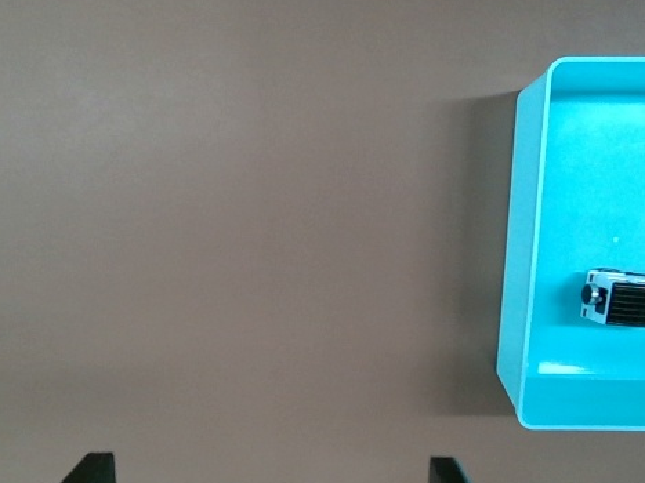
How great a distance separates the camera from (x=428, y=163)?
1.795 ft

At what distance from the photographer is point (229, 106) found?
1.784ft

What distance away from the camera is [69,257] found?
22.19 inches

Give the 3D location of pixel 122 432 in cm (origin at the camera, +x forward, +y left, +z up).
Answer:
(58.5, 22.7, -21.6)

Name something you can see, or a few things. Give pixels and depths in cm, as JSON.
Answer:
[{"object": "box", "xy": [515, 244], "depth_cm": 52.2}]

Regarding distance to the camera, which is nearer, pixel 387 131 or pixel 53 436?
pixel 387 131

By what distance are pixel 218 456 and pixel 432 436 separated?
9.46 inches

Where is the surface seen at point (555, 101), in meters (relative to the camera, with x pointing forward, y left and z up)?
(0.539, -0.230, 0.138)

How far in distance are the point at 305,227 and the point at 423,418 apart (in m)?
0.25

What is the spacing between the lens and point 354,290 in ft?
1.85

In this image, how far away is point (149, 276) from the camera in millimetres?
565

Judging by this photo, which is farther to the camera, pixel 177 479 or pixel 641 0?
pixel 177 479

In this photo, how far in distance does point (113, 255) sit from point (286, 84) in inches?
9.98

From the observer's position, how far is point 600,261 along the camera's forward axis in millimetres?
557

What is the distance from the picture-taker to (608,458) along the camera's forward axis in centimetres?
57.9

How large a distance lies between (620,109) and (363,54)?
25.9 centimetres

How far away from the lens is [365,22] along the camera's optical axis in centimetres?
53.3
